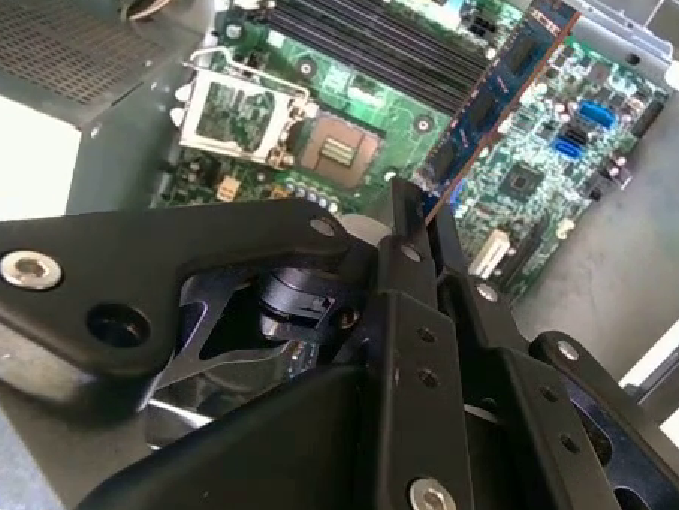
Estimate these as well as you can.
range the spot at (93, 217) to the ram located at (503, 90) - 98 mm
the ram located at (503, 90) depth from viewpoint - 140 mm
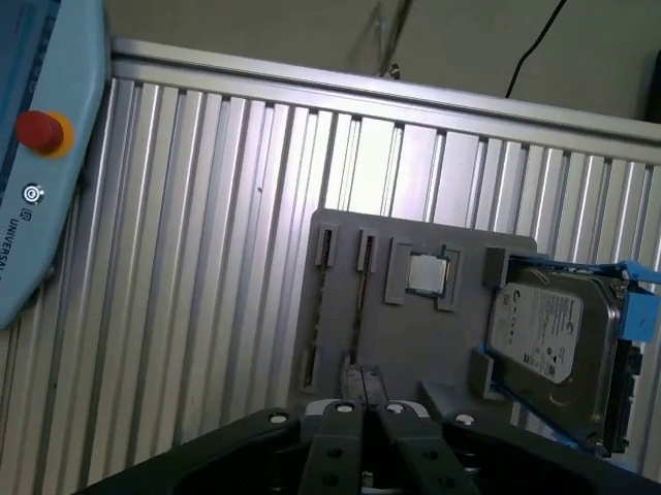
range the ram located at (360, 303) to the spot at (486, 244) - 125 mm
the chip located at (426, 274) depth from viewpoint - 357 mm
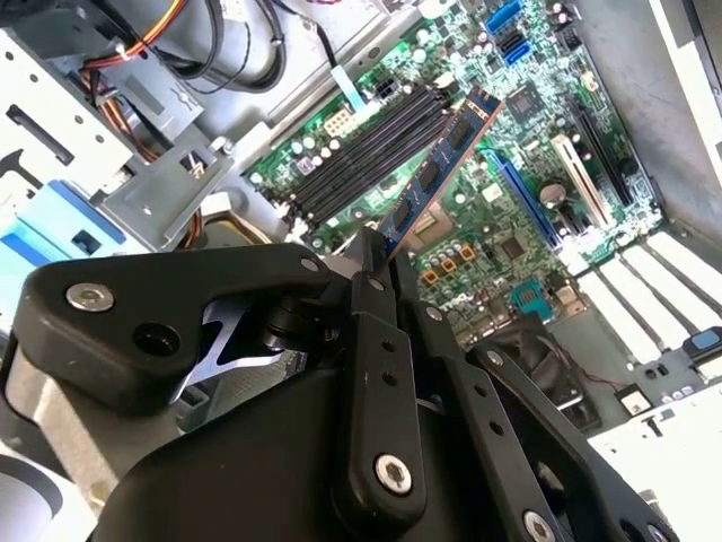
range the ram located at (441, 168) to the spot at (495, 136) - 205 mm
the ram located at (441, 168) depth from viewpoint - 148 mm
